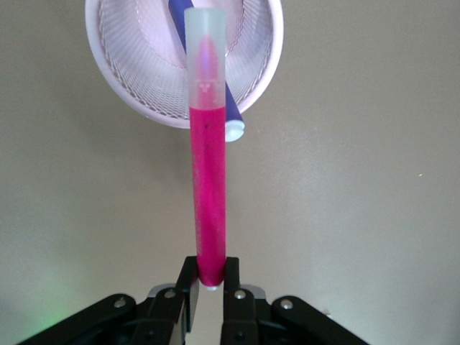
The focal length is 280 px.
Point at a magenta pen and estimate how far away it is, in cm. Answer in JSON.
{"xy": [209, 180], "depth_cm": 12.0}
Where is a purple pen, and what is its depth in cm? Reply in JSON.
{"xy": [231, 115], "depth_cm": 13.8}
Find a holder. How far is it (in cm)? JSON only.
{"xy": [129, 80], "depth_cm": 15.0}
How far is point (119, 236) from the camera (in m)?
0.34
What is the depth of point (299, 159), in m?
0.30
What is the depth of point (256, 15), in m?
0.16
